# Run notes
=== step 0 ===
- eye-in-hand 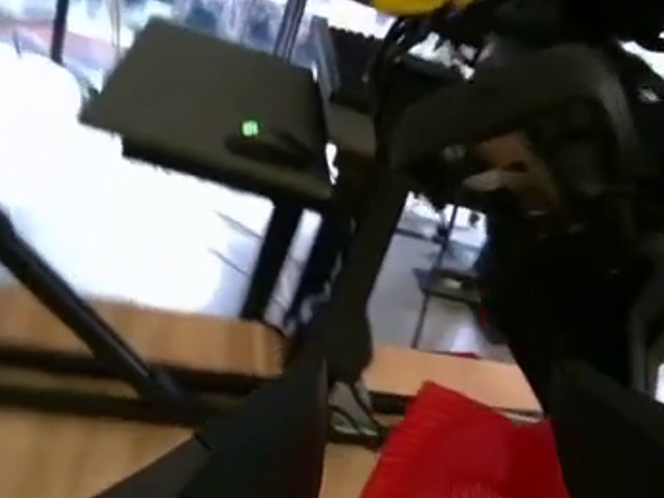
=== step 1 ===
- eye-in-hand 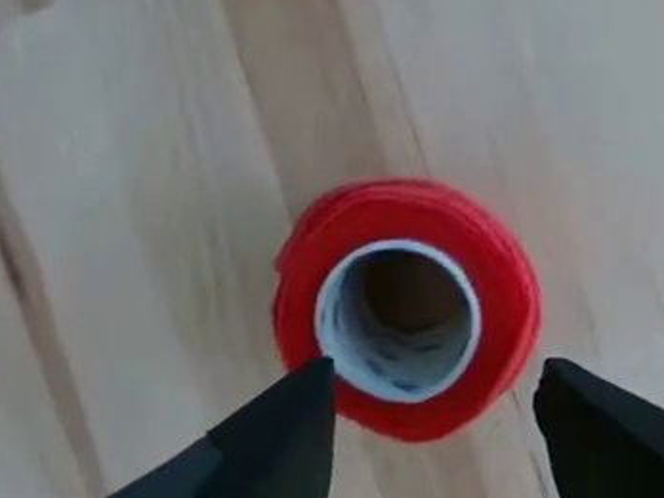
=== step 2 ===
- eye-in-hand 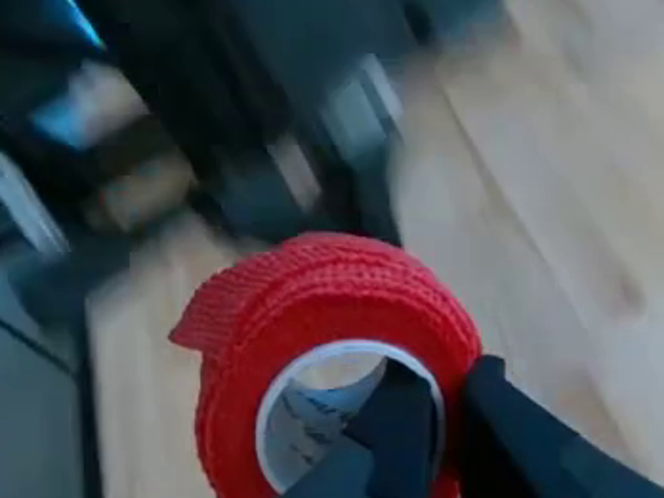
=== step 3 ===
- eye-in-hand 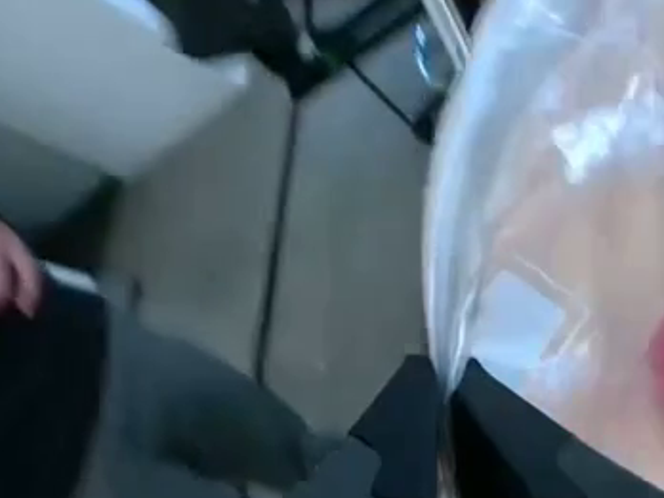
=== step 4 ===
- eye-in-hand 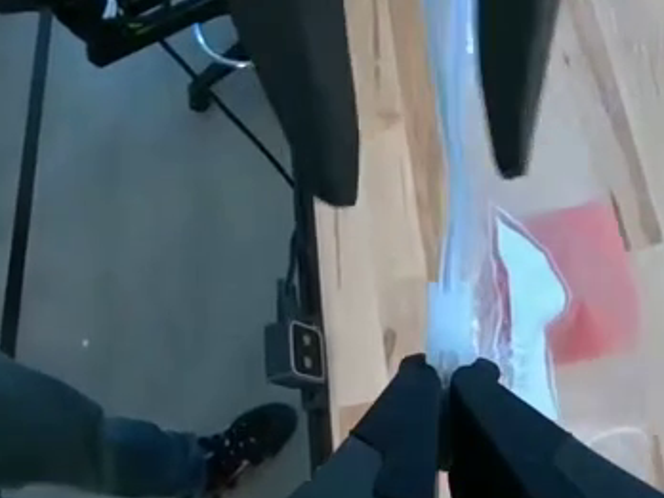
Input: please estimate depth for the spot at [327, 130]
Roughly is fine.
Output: 0.10 m
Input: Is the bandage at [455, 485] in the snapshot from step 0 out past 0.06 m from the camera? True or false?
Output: true
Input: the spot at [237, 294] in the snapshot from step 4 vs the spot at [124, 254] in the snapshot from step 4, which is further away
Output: the spot at [124, 254] in the snapshot from step 4
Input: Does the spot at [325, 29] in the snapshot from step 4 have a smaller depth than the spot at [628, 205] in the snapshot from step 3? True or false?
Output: true
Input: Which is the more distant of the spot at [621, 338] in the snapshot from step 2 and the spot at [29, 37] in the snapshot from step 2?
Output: the spot at [29, 37] in the snapshot from step 2
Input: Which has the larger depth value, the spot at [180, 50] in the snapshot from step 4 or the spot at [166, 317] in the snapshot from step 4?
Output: the spot at [180, 50] in the snapshot from step 4
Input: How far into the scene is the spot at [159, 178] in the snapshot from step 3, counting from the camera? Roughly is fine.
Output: 3.54 m
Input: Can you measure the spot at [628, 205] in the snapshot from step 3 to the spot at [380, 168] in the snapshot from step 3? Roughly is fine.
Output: 1.62 m
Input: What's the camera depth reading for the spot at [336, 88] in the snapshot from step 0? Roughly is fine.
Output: 1.01 m
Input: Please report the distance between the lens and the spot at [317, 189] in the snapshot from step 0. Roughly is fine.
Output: 0.89 m
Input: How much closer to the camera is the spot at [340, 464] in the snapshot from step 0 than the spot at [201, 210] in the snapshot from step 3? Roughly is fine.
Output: 2.28 m
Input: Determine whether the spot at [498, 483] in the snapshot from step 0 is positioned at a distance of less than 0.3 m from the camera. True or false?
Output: true
